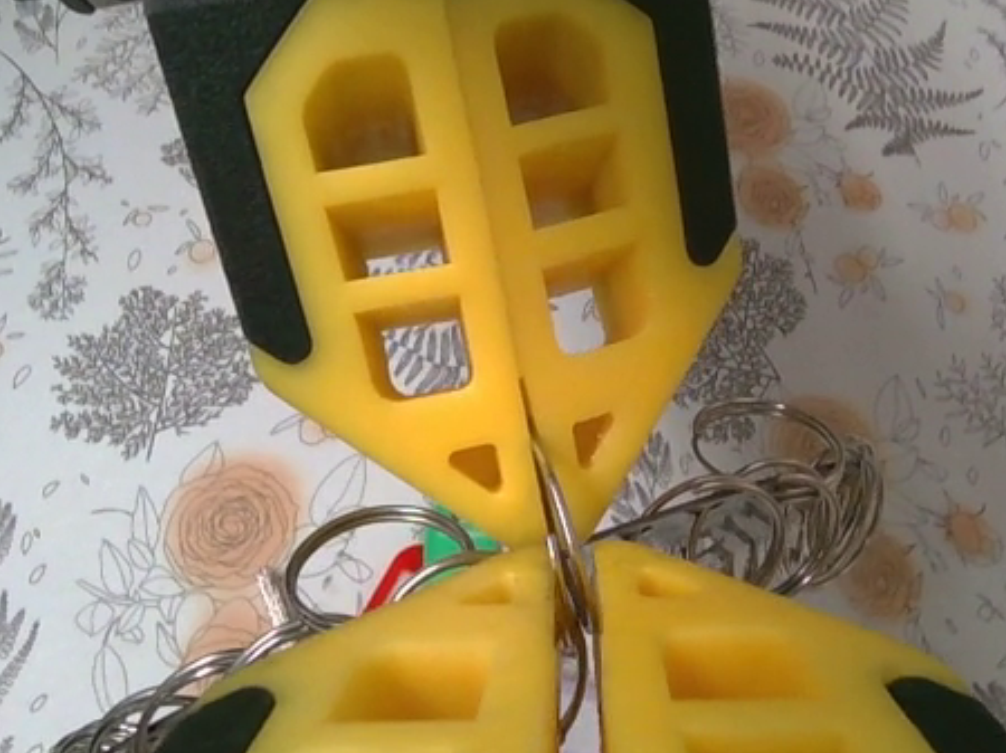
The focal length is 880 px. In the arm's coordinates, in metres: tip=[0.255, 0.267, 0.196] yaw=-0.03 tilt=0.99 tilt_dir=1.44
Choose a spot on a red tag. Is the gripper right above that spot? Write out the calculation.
Red tag: at (407, 561)
Where the gripper would land: (470, 710)
Error right in the picture ≈ -0.020 m
Error up in the picture ≈ 0.040 m
Picture right, in the arm's axes = (cos(yaw), sin(yaw)) = (cos(-0.03), sin(-0.03)) = (1.000, -0.030)
Picture up, in the arm's axes = (-sin(yaw), cos(yaw)) = (0.030, 1.000)
Move = error right × picture right + error up × picture up = -0.020 × (1.000, -0.030) + 0.040 × (0.030, 1.000) = (-0.019, 0.041) m
Goal = tip + move = (0.255, 0.267) + (-0.019, 0.041) = (0.236, 0.308) m
Length of the move = √((-0.019)² + 0.041²) = 0.045 m
Lined up (within 0.02 m)? 0.045 ≥ 0.02, so no
